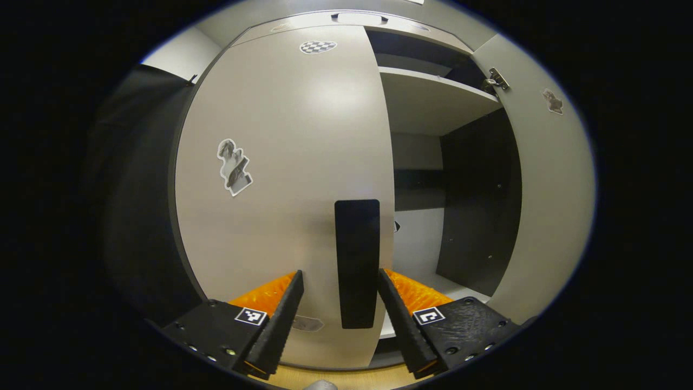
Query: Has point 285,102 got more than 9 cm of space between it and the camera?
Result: Yes
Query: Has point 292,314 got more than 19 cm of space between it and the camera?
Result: No
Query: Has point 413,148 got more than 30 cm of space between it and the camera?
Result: Yes
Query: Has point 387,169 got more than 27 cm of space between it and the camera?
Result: No
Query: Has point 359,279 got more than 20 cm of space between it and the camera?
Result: No
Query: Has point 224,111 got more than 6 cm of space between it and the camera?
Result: Yes
